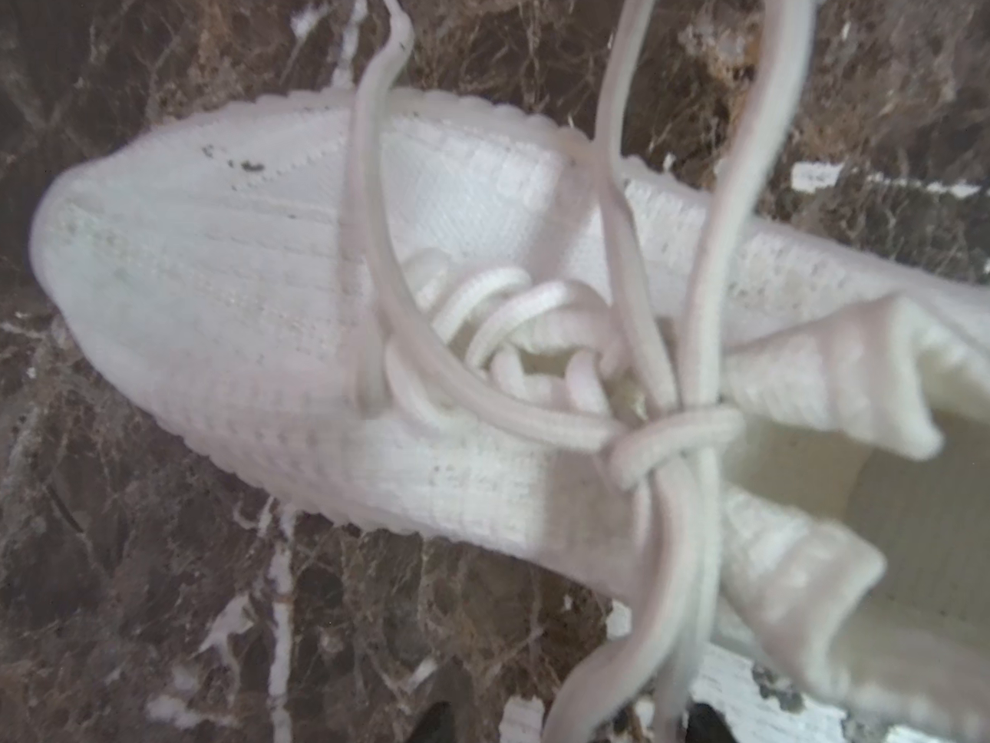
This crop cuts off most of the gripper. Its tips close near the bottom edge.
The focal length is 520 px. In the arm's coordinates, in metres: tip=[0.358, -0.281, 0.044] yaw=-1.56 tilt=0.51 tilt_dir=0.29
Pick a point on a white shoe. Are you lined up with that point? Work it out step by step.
White shoe: at (430, 436)
Where the gripper would land: (583, 659)
Gap right in the image ≈ -0.022 m
Gap up in the image ≈ 0.050 m
Image right, in the arm's axes = (cos(yaw), sin(yaw)) = (cos(-1.56), sin(-1.56)) = (0.011, -1.000)
Image up, in the arm's axes = (-sin(yaw), cos(yaw)) = (1.000, 0.011)
Move = gap right · image right + gap up · image up = -0.022 · (0.011, -1.000) + 0.050 · (1.000, 0.011) = (0.050, 0.023) m
Goal = tip + move = (0.358, -0.281) + (0.050, 0.023) = (0.408, -0.258) m
Distance to move = √(0.050² + 0.023²) = 0.055 m
Lined up (within 0.02 m)? 0.055 ≥ 0.02, so no
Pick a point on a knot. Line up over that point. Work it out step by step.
Knot: at (707, 427)
Where the gripper would land: (583, 659)
Gap right in the image ≈ 0.022 m
Gap up in the image ≈ 0.051 m
Image right, in the arm's axes = (cos(yaw), sin(yaw)) = (cos(-1.56), sin(-1.56)) = (0.011, -1.000)
Image up, in the arm's axes = (-sin(yaw), cos(yaw)) = (1.000, 0.011)
Move = gap right · image right + gap up · image up = 0.022 · (0.011, -1.000) + 0.051 · (1.000, 0.011) = (0.051, -0.021) m
Goal = tip + move = (0.358, -0.281) + (0.051, -0.021) = (0.409, -0.302) m
Distance to move = √(0.051² + (-0.021)²) = 0.055 m
Already lined up (within 0.02 m)? 0.055 ≥ 0.02, so no
